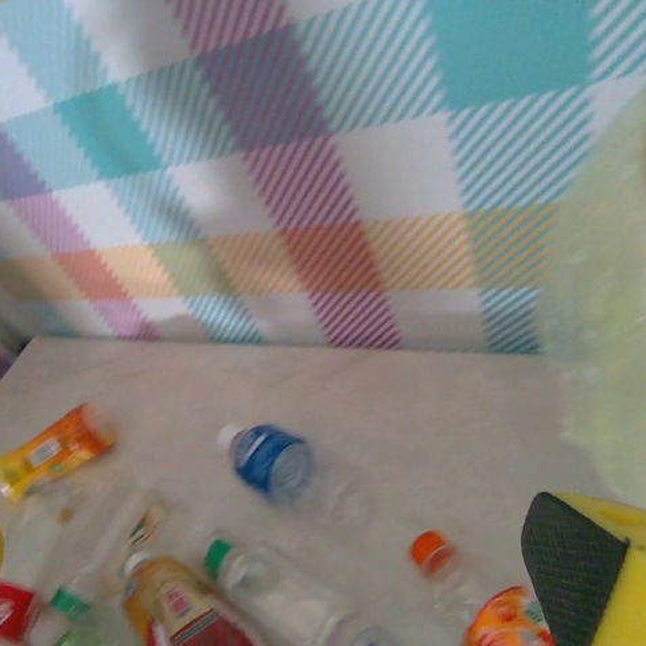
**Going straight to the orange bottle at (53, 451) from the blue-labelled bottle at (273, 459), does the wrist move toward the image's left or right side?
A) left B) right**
A

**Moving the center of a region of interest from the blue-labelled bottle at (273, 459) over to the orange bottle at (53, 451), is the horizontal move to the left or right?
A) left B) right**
A

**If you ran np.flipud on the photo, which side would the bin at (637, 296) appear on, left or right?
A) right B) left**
A

